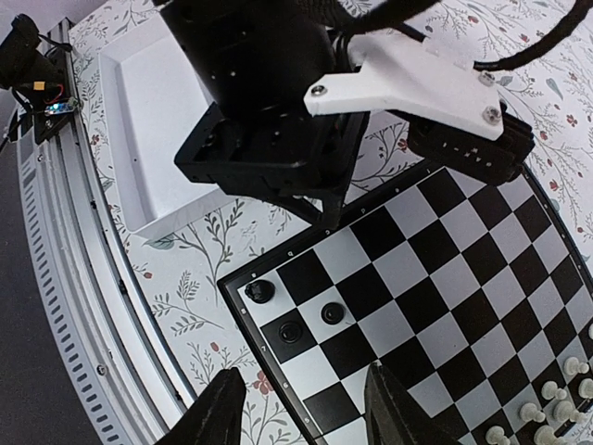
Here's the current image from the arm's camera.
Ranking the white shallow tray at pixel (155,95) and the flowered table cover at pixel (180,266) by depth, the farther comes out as the white shallow tray.
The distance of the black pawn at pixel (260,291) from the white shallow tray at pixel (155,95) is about 10 inches.
